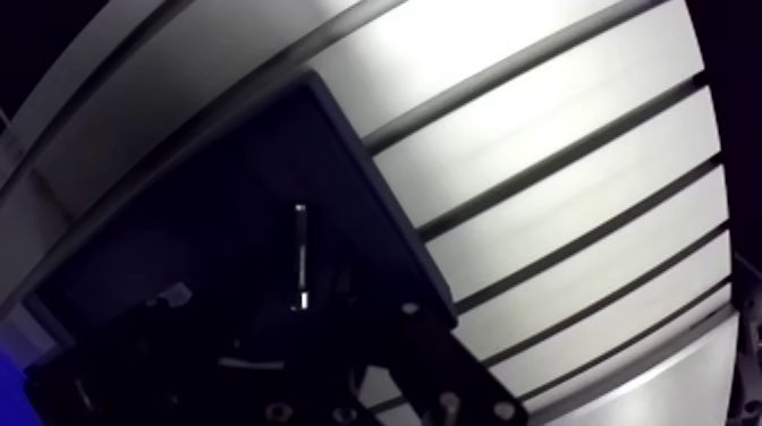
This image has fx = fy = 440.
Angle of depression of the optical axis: 64°
